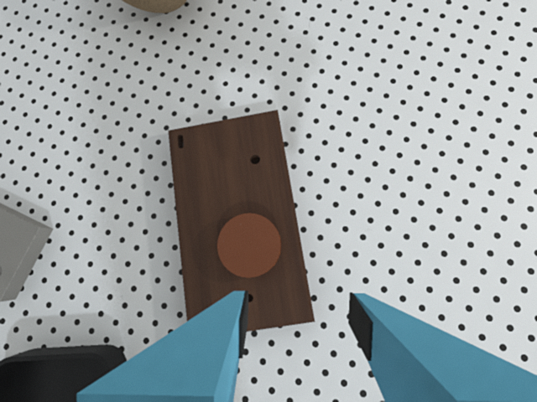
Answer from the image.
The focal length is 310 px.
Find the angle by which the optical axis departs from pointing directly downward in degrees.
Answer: 12 degrees
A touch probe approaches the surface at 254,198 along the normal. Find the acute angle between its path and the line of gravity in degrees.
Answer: 0 degrees
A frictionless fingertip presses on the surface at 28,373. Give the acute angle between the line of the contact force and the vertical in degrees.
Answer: 0 degrees
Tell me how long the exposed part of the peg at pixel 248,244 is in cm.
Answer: 0.9 cm
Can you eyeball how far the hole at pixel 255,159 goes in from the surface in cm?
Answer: 1.1 cm
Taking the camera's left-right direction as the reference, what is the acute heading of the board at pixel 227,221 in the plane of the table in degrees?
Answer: 81 degrees
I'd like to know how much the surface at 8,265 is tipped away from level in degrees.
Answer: 0 degrees
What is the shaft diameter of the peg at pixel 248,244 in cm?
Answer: 4.7 cm
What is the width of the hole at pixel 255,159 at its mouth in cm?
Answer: 0.8 cm
